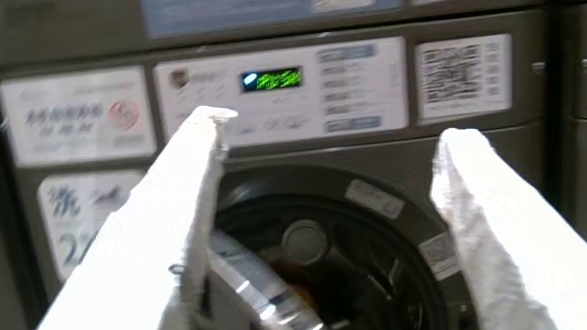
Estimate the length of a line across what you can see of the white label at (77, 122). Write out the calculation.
Real span ≈ 10.0 cm
Opposite edges: (72, 74), (81, 161)
Span in pixels = √((81 - 72)² + (161 - 74)²) = 87 px
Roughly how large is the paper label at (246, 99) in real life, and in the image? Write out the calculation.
Real span ≈ 27.1 cm
Opposite edges: (161, 109), (405, 82)
Span in pixels = √((405 - 161)² + (109 - 82)²) = 245 px
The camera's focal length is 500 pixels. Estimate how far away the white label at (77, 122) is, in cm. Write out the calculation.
Distance from the camera = focal length × real span / span in pixels = 500 × 10.0 / 87 = 57.5 cm
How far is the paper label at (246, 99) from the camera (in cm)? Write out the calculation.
Distance from the camera = focal length × real span / span in pixels = 500 × 27.1 / 245 = 55.3 cm
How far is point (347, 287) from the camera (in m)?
0.662
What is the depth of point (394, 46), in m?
0.532
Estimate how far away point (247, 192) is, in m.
0.606
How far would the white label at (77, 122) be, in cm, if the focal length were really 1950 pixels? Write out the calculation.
Distance from the camera = focal length × real span / span in pixels = 1950 × 10.0 / 87 = 224.1 cm
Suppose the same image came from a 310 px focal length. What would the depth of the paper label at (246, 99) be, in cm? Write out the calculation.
Distance from the camera = focal length × real span / span in pixels = 310 × 27.1 / 245 = 34.3 cm
